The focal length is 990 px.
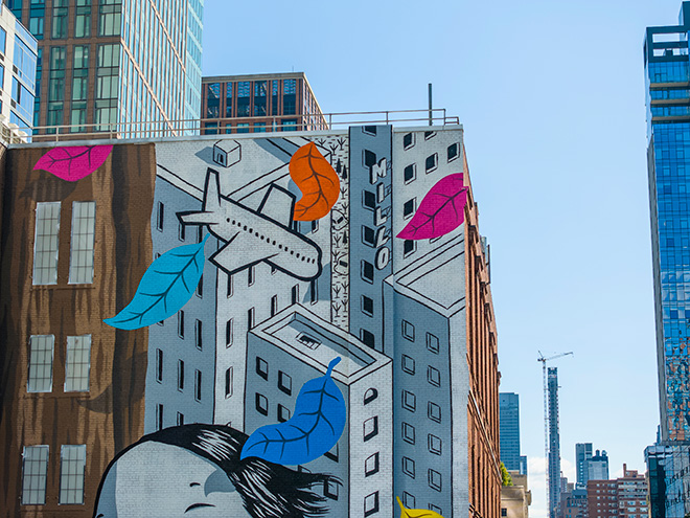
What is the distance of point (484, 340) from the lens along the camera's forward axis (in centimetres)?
5078

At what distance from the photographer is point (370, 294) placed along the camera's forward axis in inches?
1296

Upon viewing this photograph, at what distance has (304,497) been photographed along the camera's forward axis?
31.8m

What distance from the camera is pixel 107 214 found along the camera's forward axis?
114 ft

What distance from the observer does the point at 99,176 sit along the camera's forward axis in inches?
1377

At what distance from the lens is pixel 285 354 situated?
108 ft

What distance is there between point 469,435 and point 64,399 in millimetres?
13955

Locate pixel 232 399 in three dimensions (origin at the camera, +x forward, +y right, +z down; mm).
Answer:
(32781, -3725, 4643)

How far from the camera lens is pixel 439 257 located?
33094 mm

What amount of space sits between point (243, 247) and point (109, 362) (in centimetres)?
597

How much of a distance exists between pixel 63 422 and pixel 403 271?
41.1 feet

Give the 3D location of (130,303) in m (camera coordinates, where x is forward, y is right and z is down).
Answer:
(33.78, -7.34, 1.54)

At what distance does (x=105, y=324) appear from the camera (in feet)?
111

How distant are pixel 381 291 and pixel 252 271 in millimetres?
4449

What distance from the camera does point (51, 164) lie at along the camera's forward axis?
1388 inches

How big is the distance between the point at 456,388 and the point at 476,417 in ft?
23.3

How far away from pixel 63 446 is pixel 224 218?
369 inches

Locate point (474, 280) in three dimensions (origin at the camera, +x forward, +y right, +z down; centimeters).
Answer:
(4012, 524, 89)
